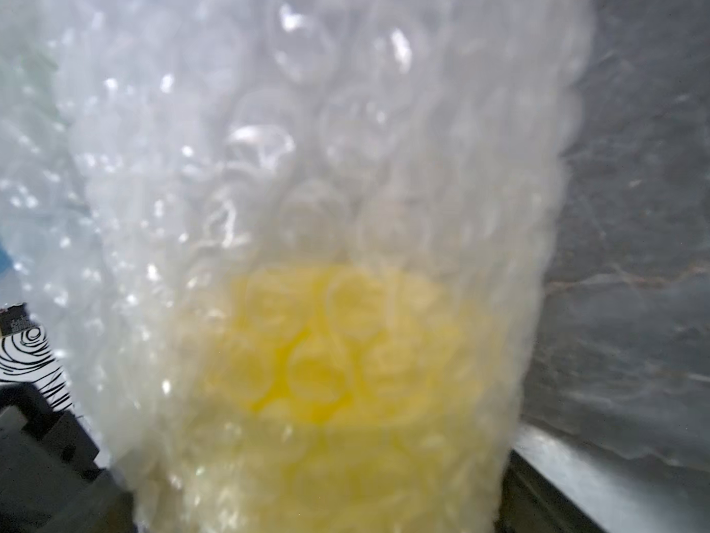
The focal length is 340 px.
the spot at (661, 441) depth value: 0.093 metres
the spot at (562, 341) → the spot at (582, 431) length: 0.024 metres
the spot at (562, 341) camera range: 0.100 metres
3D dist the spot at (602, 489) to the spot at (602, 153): 0.084 metres
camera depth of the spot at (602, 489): 0.102 metres
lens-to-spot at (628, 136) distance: 0.084 metres
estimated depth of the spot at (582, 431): 0.102 metres
